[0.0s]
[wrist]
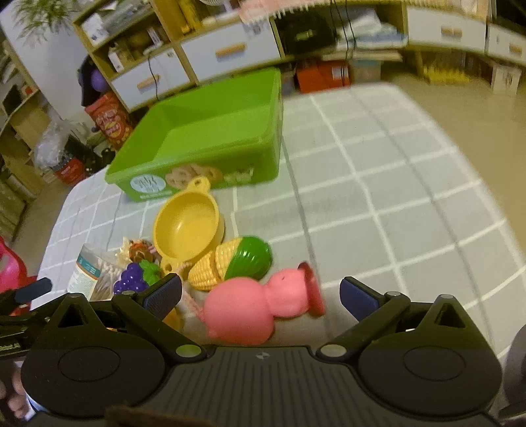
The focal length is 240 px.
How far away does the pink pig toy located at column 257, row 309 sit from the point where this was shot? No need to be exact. Approximately 16 centimeters.
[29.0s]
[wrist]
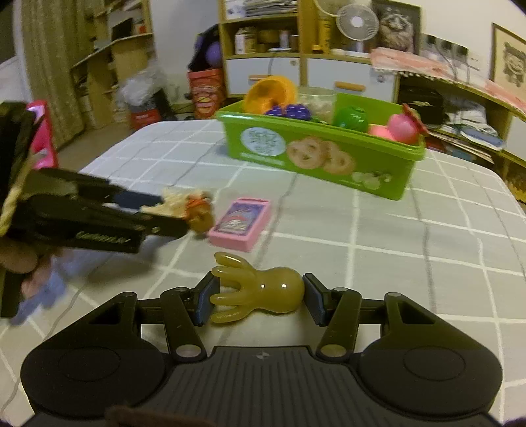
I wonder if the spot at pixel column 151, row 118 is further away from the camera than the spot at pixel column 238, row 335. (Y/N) Y.
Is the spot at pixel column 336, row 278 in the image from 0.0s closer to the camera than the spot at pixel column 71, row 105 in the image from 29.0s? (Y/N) Y.
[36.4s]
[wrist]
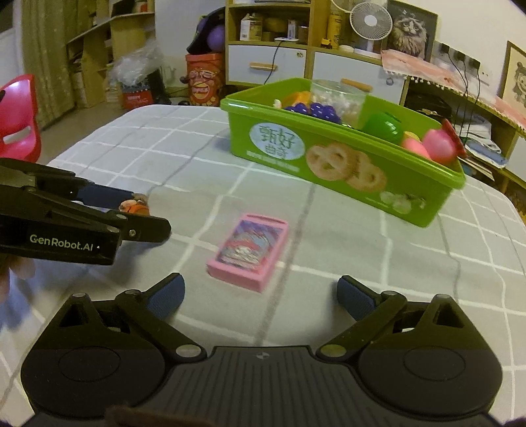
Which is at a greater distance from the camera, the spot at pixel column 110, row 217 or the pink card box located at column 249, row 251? The pink card box located at column 249, row 251.
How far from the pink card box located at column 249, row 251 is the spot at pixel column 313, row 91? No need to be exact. Approximately 22 centimeters.
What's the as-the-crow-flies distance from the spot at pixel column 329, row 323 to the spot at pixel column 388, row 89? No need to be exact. Approximately 93 centimeters.
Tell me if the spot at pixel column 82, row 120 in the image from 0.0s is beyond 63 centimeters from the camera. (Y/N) Y.
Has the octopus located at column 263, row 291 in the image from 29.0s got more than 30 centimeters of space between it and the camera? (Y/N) N.
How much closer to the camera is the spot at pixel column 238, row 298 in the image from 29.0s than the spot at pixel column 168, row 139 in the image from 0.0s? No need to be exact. 30 centimeters.
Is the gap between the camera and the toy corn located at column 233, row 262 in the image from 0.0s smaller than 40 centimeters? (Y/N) Y.
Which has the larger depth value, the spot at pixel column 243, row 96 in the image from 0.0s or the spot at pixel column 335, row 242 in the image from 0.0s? The spot at pixel column 243, row 96 in the image from 0.0s.
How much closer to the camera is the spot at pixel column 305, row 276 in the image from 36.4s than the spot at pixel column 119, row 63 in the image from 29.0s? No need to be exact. 109 centimeters.
